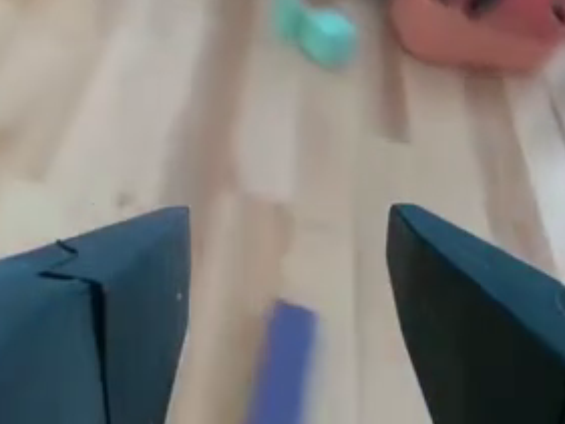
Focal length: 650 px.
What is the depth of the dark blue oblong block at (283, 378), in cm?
32.5
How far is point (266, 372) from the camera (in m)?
0.321
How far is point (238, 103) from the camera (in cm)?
48.2
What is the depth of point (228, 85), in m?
0.496
